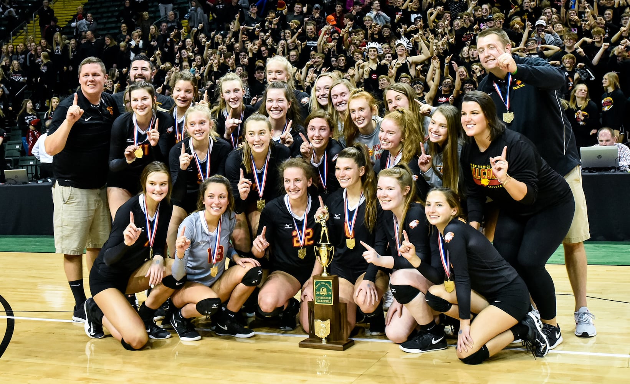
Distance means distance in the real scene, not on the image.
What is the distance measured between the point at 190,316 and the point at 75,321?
1117 mm

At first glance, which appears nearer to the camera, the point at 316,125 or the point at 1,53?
the point at 316,125

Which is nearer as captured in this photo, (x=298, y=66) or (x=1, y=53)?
(x=298, y=66)

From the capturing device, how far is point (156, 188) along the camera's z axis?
377 cm

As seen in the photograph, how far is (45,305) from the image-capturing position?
498 centimetres

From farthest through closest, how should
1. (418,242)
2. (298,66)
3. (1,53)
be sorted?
1. (1,53)
2. (298,66)
3. (418,242)

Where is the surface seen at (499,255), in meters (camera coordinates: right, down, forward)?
(1.05, 0.36, 3.39)

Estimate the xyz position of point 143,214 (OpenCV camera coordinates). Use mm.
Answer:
(-1113, 143, 3852)

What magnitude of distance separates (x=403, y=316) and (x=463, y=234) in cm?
69

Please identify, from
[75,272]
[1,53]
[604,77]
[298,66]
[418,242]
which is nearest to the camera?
[418,242]

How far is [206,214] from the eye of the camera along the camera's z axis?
390 cm

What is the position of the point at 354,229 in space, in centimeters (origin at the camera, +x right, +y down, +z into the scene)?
(26, 24, 389)

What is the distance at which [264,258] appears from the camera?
4.16 m

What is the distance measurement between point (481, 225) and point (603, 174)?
11.9 feet

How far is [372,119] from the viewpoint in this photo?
4344 mm

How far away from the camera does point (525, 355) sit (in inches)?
133

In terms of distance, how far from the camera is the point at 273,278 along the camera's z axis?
4.01m

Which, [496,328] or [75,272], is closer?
[496,328]

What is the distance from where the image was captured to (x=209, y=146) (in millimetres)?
4266

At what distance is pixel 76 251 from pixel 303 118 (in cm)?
206

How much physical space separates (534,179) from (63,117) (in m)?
3.26

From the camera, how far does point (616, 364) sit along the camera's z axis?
3158 millimetres

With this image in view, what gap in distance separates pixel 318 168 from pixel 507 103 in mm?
1342
